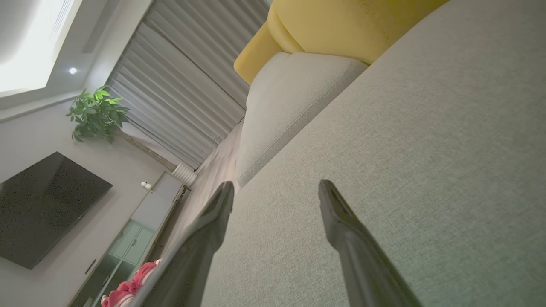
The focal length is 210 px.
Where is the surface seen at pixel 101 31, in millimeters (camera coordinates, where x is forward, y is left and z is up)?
(2973, 2536, 2061)

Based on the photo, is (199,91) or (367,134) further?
(199,91)

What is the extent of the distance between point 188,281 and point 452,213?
177 millimetres

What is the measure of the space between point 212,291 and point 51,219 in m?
2.743

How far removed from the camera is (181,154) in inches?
165.54

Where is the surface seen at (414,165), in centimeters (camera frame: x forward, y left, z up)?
(19.0, -12.9, 0.5)

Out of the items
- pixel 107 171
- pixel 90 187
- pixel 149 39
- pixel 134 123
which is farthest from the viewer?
pixel 134 123

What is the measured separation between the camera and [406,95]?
0.255 m

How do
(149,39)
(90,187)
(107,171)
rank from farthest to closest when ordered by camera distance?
1. (149,39)
2. (107,171)
3. (90,187)

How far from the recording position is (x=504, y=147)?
0.482 feet

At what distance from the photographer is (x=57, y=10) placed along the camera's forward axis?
2.293 metres

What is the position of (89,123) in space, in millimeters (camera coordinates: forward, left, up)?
(2837, 2537, 663)

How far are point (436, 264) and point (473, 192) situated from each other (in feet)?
0.192

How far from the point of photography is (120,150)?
3.257m

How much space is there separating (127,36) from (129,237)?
3.018 metres

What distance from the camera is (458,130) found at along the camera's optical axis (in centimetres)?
18.0

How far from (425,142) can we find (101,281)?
260.0cm

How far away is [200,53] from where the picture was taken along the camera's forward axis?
132.22 inches

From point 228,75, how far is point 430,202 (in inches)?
152.05

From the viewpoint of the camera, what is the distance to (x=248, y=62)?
105.40 inches

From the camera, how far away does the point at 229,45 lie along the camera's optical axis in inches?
131.20

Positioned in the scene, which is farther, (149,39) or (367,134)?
(149,39)

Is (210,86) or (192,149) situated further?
(192,149)
